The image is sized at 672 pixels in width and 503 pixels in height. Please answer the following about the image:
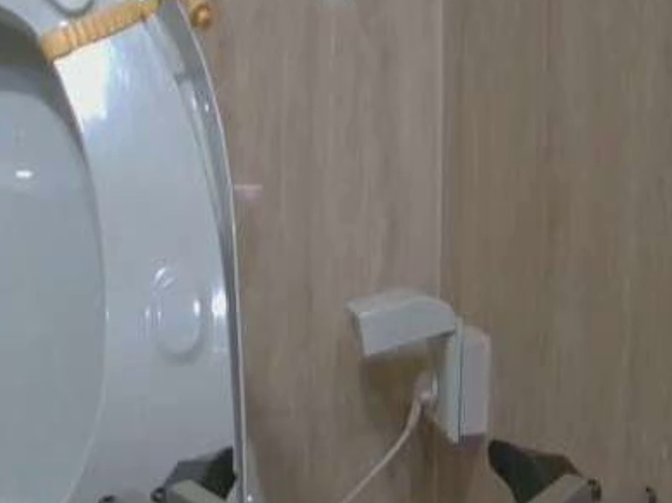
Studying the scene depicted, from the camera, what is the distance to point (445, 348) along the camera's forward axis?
0.64 m

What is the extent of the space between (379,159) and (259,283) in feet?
0.67

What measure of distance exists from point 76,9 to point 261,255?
1.134 feet

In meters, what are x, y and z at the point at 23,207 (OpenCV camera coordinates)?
(-0.229, -0.024, 0.412)

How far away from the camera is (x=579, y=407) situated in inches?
22.18

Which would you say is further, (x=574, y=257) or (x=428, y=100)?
(x=428, y=100)

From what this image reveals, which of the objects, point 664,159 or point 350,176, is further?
point 350,176

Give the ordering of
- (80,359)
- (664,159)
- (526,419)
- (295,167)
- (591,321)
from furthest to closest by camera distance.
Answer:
1. (295,167)
2. (526,419)
3. (591,321)
4. (664,159)
5. (80,359)

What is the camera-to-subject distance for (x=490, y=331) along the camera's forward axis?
70.4cm

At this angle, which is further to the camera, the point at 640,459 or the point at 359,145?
the point at 359,145

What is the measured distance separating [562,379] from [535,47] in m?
0.29

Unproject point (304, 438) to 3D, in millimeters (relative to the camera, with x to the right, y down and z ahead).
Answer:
(-41, 180, 705)

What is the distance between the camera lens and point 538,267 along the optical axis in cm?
63.7

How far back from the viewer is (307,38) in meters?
0.74

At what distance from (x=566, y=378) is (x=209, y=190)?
403mm

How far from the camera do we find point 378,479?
72.1 cm

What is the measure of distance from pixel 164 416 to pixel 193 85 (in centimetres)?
18.2

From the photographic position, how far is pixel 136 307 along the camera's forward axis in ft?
1.17

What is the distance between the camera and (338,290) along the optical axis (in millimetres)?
729

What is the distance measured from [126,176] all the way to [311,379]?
386mm

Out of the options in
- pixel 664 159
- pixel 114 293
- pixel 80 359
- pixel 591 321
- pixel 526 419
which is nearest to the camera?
pixel 114 293

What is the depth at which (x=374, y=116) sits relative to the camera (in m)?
0.76

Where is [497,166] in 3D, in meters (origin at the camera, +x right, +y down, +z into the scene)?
(0.204, -0.081, 0.707)
